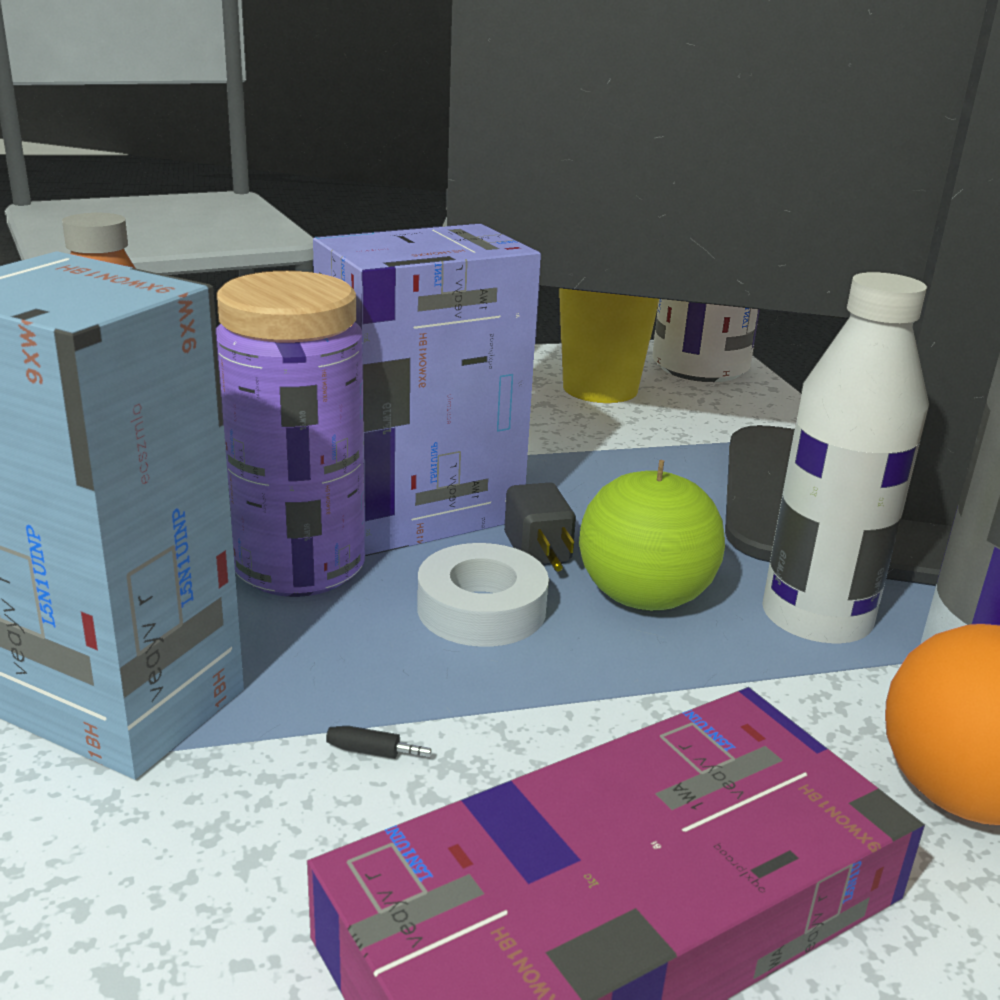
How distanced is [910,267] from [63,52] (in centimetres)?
166.4

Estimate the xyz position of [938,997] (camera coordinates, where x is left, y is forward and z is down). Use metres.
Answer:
(-0.138, 0.343, 0.157)

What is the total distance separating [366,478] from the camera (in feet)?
1.78

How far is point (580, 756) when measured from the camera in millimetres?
382

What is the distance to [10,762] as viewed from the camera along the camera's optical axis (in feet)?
1.37

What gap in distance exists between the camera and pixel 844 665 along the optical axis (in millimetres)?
498

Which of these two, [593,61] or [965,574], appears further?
[593,61]

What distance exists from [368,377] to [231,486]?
0.270ft

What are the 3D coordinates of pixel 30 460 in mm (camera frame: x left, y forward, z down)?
(156, 362, -13)

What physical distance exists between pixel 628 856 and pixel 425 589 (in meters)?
0.19

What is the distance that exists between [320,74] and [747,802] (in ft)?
14.15

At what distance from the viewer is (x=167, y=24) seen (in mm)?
1850

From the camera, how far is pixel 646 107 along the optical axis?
564 millimetres

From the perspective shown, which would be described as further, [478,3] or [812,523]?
[478,3]

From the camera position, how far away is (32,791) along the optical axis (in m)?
0.40

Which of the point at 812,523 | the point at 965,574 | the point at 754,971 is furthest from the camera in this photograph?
the point at 812,523

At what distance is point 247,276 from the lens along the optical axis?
498 mm
